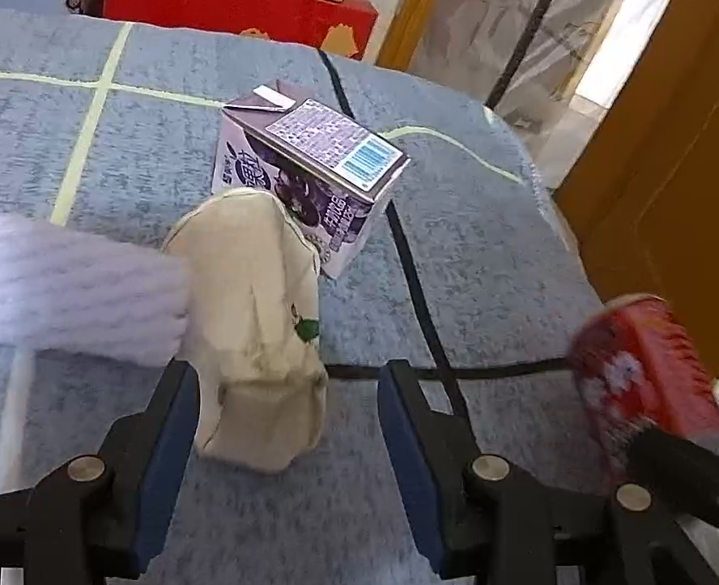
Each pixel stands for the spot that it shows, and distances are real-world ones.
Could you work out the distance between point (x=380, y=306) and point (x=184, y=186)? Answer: approximately 10.3 cm
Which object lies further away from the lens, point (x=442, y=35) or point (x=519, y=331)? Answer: point (x=442, y=35)
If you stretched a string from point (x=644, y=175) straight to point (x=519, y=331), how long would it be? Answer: approximately 120.3 cm
